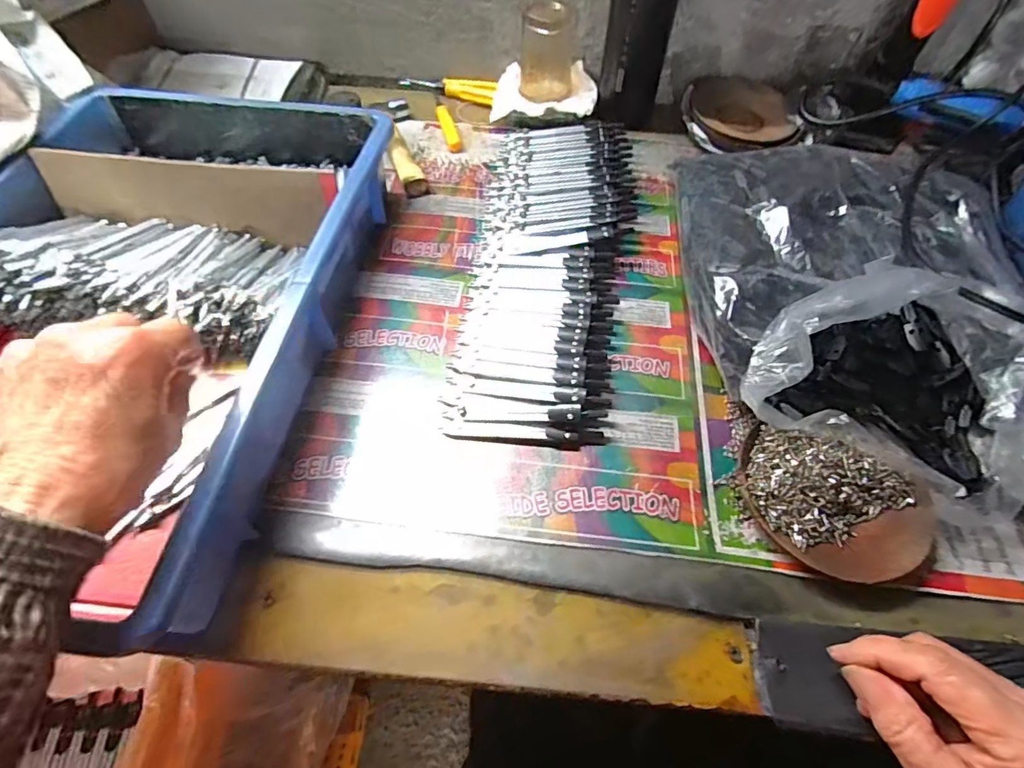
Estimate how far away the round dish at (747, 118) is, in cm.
55.4
